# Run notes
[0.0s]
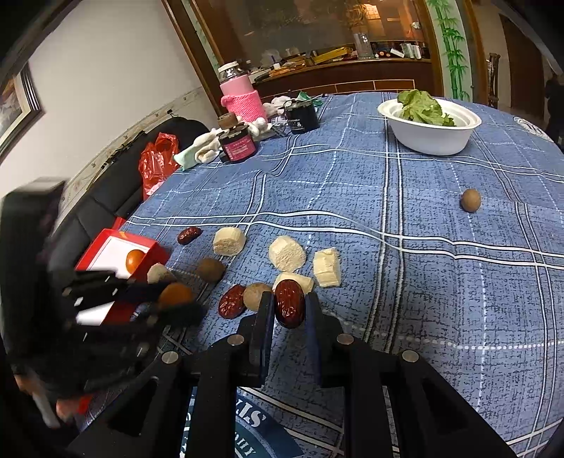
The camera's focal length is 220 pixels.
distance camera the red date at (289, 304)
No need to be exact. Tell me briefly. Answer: Around 11 centimeters.
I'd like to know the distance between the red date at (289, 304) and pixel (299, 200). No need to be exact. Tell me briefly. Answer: About 13 centimeters, straight-line.
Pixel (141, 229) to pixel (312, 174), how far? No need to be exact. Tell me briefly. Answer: The distance is about 31 centimeters.
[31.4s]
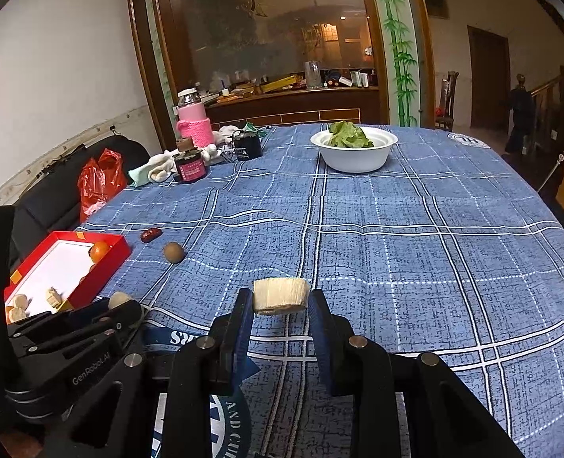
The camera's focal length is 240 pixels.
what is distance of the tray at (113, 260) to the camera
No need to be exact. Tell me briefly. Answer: Its depth is about 26 centimeters.
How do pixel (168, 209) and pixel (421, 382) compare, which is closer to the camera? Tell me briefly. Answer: That would be pixel (421, 382).
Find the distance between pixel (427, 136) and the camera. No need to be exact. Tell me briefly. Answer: Estimated at 49 centimeters.
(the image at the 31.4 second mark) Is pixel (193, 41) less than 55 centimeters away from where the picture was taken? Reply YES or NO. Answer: NO
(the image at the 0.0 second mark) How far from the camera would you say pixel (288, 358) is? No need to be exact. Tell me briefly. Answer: Looks like 13 centimeters.
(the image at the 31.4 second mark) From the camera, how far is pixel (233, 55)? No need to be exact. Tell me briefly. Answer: It's about 122 centimeters away.
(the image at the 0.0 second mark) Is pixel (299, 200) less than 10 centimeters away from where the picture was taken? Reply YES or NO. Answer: NO
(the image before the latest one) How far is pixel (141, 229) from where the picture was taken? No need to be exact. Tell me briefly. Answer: Its depth is about 33 centimeters.
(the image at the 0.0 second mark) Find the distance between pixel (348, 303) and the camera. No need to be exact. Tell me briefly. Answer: Its depth is about 14 centimeters.
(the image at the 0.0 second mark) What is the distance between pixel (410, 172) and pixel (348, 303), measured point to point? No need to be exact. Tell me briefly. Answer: ~17 centimeters
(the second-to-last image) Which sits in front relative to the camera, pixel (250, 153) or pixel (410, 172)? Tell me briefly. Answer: Pixel (410, 172).
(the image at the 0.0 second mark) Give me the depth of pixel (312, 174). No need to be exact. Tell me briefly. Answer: About 25 centimeters.
